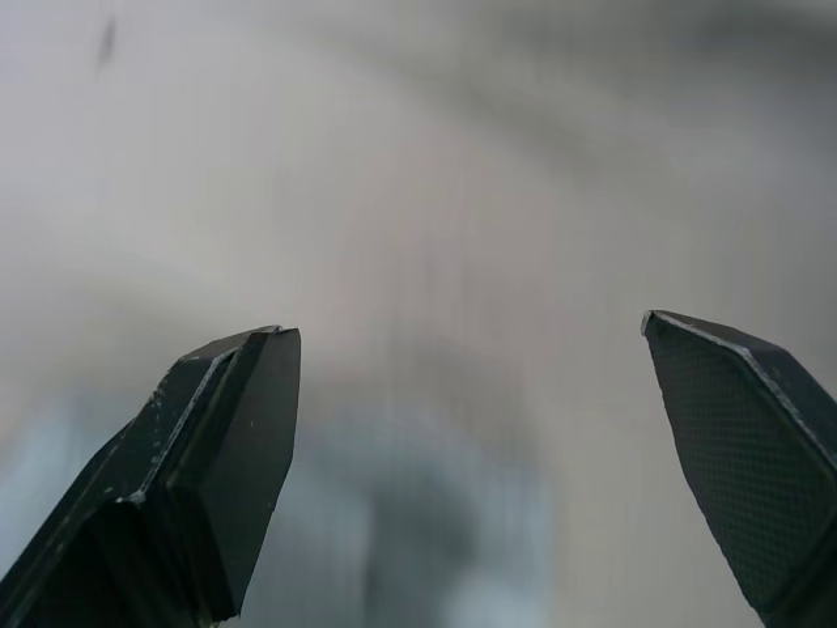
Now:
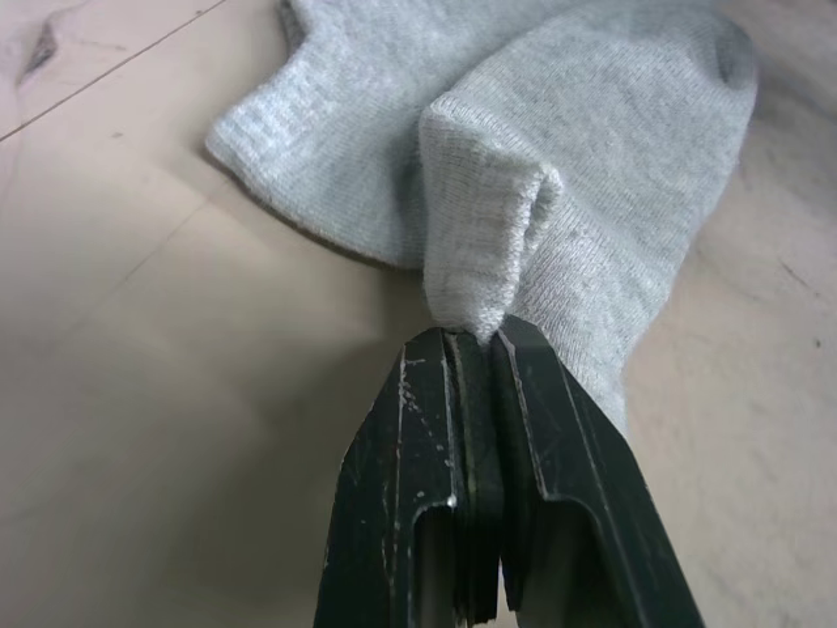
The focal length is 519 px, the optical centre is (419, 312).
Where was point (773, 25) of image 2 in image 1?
out of view
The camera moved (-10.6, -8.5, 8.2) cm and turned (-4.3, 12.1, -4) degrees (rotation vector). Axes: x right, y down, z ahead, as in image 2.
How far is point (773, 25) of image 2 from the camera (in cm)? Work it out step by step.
Same point in image 1: out of view, so can't triangulate
Depth ~ 23.0 cm
